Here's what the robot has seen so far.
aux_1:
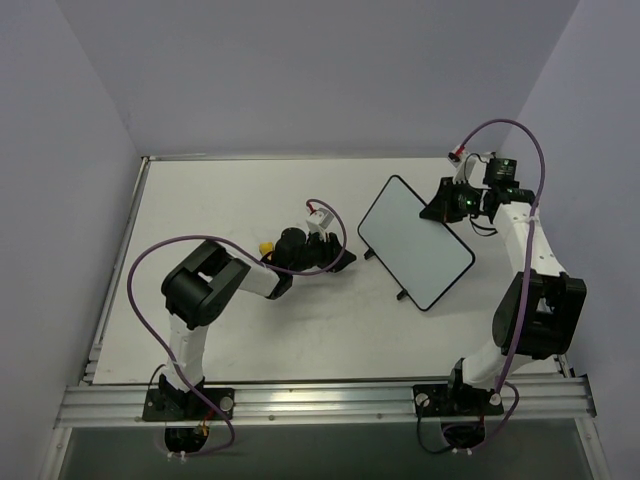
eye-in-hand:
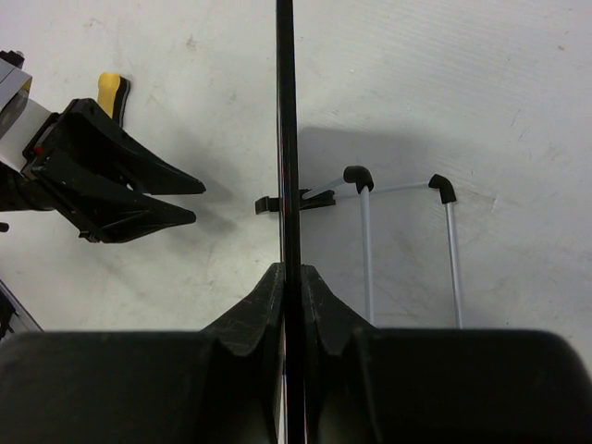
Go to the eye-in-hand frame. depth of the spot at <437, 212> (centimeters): 29
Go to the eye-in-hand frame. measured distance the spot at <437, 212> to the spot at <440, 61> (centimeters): 12
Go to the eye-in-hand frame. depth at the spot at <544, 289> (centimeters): 26
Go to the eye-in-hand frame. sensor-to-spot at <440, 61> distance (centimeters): 30
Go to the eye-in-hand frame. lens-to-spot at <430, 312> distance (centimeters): 29
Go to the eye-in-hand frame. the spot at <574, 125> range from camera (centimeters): 25
